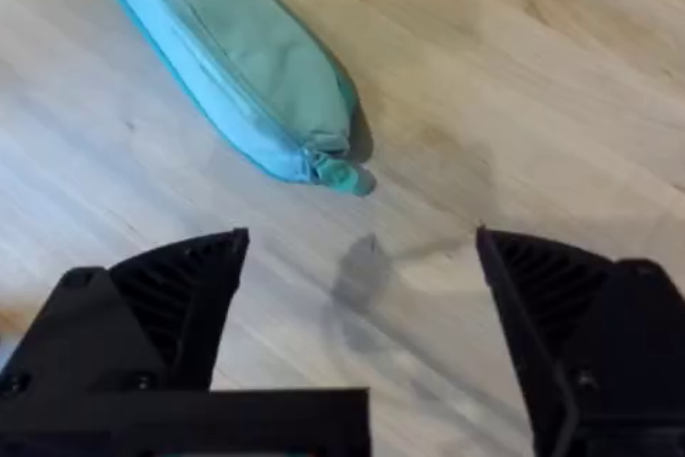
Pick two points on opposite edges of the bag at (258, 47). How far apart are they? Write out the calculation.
True span ~ 8.2 cm
Edges: (196, 105), (294, 16)
Span in pixels = sqrt((294 - 196)**2 + (105 - 16)**2) = 132 px
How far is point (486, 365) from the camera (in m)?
0.33
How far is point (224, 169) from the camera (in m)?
0.37
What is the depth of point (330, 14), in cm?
35.8
